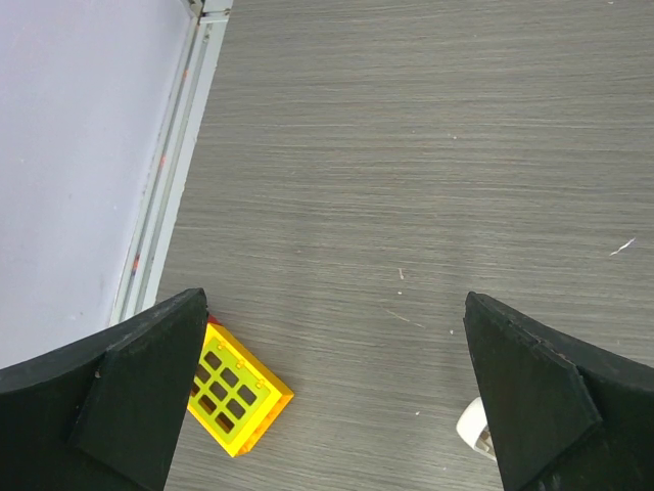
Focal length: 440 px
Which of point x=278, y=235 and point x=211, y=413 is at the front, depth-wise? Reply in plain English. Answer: Point x=211, y=413, it seems.
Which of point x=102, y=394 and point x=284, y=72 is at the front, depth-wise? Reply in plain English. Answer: Point x=102, y=394, it seems.
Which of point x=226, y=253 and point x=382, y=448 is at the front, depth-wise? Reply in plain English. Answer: Point x=382, y=448, it seems.
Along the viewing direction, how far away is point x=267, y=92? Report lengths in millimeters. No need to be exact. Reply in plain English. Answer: Maybe 497 mm.
